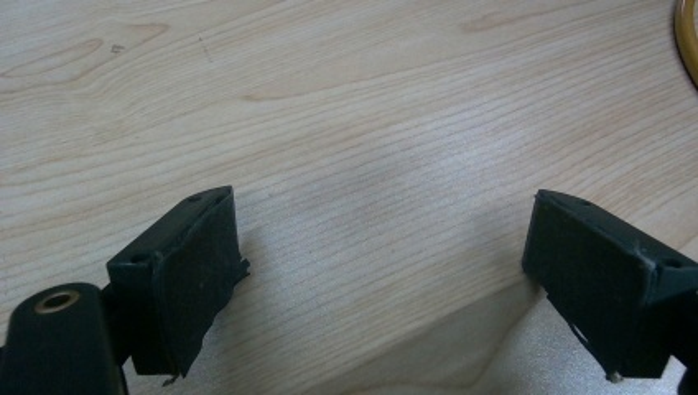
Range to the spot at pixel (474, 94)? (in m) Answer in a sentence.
Seen from the camera, the spot at pixel (474, 94) lies at a depth of 0.127 metres.
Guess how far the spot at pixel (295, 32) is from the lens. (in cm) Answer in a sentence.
The spot at pixel (295, 32) lies at roughly 14.0 centimetres from the camera.
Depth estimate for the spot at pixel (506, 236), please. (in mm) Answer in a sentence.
The spot at pixel (506, 236) is at a depth of 106 millimetres.
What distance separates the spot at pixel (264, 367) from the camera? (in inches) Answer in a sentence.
In camera coordinates, the spot at pixel (264, 367) has a depth of 3.6 inches.
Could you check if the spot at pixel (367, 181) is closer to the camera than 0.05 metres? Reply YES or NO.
NO
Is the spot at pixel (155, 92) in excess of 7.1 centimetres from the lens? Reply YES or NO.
YES
